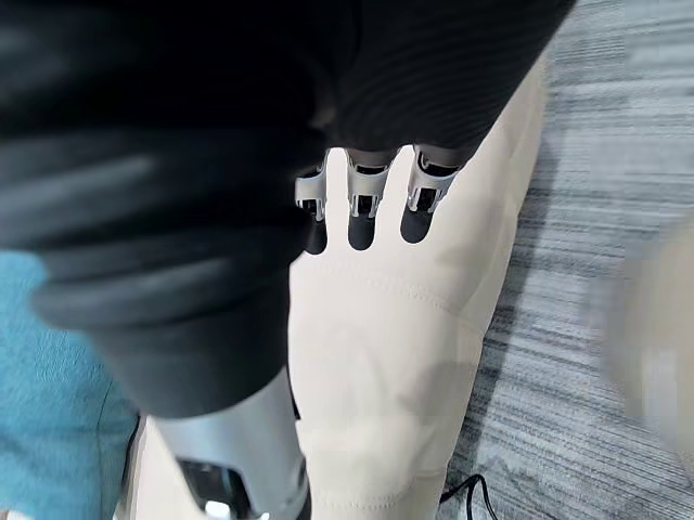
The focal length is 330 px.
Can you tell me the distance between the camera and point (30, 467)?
0.31 m

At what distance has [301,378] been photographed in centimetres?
28.8

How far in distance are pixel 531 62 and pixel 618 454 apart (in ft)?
2.00

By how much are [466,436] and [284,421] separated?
59.1 cm

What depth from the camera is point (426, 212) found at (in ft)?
0.51

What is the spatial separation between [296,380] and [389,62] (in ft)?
0.88

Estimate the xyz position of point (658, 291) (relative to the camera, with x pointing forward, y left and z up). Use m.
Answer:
(0.479, -0.470, -0.028)

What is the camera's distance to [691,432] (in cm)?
42.8

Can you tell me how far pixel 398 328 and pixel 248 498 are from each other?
0.801 ft

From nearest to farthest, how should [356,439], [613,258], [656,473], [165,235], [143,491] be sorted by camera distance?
1. [165,235]
2. [356,439]
3. [143,491]
4. [656,473]
5. [613,258]

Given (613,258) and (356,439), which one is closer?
(356,439)

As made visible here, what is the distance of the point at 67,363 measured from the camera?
32.3cm

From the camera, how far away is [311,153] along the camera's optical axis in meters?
0.06

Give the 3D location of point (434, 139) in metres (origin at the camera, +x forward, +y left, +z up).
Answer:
(0.085, -0.024, 0.035)

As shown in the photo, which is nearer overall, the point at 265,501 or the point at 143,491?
the point at 265,501

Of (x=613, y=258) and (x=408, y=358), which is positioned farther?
(x=613, y=258)

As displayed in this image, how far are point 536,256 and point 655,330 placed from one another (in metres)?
0.19

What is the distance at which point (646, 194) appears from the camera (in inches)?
20.37

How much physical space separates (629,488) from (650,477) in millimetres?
31

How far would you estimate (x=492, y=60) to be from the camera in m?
0.07

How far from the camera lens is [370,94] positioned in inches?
2.75

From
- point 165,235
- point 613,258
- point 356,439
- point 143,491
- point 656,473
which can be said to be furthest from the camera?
point 613,258

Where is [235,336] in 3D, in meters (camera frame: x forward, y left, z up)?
(0.063, 0.020, -0.012)
